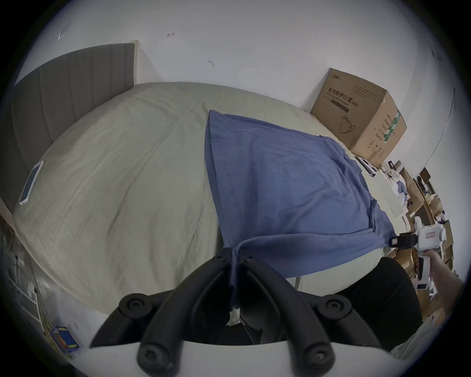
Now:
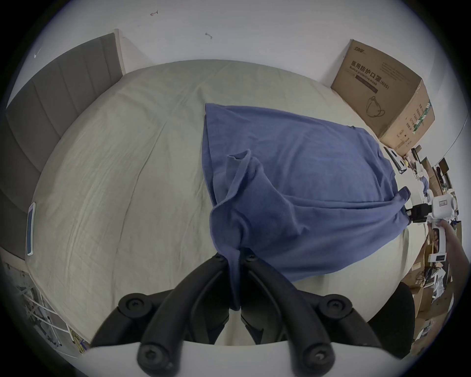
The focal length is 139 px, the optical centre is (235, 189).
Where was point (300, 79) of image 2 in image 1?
[282, 104]
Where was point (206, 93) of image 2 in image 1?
[208, 106]
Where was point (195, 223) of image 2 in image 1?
[202, 168]
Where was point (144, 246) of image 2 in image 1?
[162, 178]
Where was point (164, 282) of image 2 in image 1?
[173, 201]
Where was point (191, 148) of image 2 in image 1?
[199, 133]
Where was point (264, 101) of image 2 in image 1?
[250, 115]
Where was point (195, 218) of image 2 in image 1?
[202, 165]
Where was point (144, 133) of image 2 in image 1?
[164, 122]
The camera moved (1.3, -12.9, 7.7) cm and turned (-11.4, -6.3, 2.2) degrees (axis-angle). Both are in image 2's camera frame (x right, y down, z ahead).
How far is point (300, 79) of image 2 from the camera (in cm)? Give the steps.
Same point in image 1: (282, 104)
Lens distortion: too large to triangulate
Depth by eye ≈ 58.4 cm
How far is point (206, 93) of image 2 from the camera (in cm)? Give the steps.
Same point in image 1: (208, 106)
Lens distortion: too large to triangulate
Depth by eye ≈ 32.2 cm
